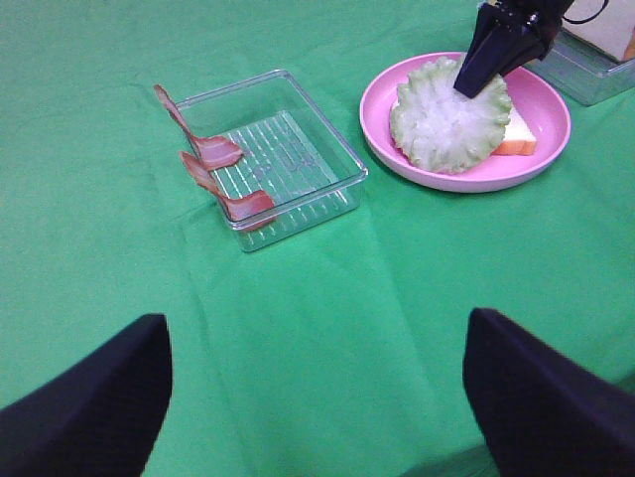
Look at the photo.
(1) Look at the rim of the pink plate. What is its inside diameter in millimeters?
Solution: Roughly 200 mm.
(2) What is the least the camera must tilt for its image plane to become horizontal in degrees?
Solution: Roughly 38°.
